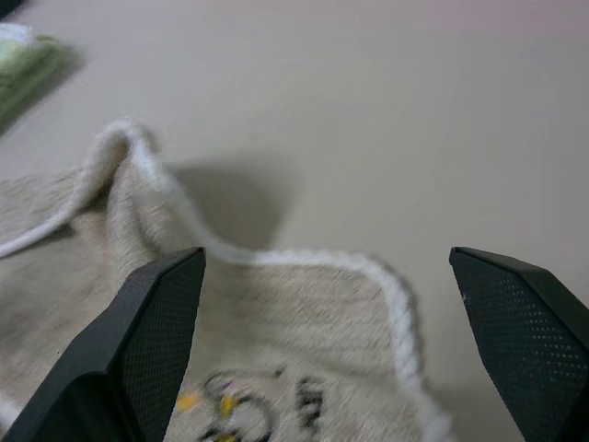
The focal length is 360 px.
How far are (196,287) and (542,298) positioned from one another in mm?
76

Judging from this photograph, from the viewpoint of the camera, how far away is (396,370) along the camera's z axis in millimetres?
151

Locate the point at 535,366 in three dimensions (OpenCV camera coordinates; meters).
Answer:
(0.047, 0.027, 0.068)

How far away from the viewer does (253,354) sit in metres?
0.172

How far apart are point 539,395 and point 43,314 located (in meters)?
0.251

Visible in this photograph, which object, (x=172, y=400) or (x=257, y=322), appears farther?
(x=257, y=322)

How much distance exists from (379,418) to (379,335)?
0.033 meters

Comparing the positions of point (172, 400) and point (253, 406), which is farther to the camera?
point (253, 406)

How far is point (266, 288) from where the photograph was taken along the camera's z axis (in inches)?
7.40

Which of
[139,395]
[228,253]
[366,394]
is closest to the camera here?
[139,395]

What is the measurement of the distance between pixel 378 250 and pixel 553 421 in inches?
4.76

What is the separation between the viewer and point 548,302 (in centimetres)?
6.6

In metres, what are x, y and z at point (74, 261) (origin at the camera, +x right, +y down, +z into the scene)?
(-0.141, 0.026, 0.237)

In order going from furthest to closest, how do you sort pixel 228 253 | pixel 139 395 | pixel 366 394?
1. pixel 228 253
2. pixel 366 394
3. pixel 139 395

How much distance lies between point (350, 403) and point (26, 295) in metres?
0.214

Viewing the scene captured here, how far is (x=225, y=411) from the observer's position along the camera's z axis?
0.162m

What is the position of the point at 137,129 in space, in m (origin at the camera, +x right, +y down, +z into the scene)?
(-0.078, -0.047, 0.187)

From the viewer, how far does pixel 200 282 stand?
0.098 m

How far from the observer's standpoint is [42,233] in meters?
0.253

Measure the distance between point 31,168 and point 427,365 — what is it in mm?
339

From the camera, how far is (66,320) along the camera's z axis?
0.702ft

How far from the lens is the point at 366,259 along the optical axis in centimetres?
18.2
